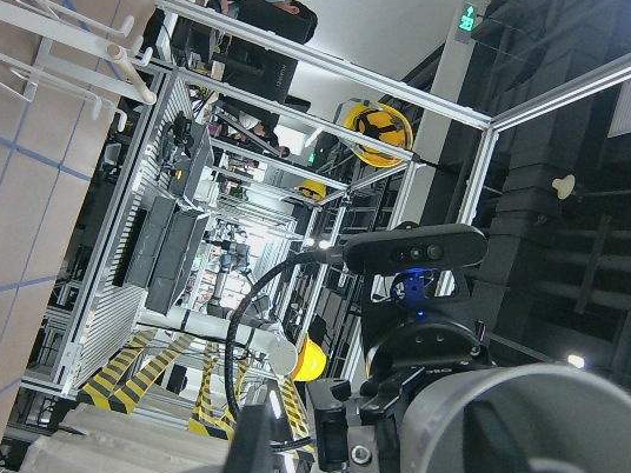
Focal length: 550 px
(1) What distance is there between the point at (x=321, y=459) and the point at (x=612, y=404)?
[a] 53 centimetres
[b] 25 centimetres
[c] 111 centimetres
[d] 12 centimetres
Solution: d
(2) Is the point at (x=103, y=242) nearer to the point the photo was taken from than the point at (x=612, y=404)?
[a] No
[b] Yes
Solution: a
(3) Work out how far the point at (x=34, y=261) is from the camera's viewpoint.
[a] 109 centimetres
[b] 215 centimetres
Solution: a
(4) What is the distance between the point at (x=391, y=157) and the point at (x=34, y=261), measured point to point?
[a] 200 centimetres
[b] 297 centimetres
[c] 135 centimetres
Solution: c
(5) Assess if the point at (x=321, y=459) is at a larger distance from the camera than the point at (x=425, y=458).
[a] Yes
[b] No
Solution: a
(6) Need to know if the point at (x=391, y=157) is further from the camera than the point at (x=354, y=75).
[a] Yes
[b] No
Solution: a
